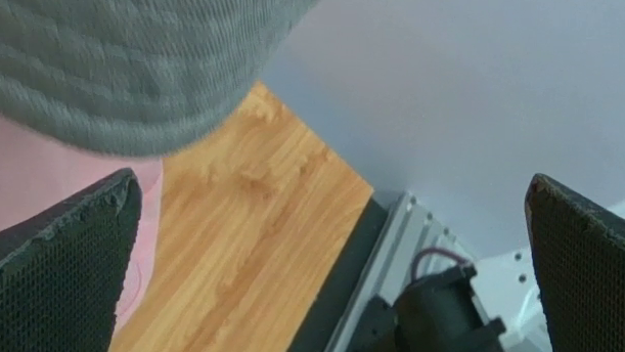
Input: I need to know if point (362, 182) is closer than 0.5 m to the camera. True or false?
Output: false
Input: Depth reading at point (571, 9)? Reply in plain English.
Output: Depth: 0.716 m.
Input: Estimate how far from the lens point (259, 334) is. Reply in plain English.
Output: 0.577 m from the camera.
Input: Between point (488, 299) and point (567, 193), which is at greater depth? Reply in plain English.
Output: Point (488, 299) sits farther back.
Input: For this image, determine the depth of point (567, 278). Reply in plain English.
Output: Around 0.126 m.
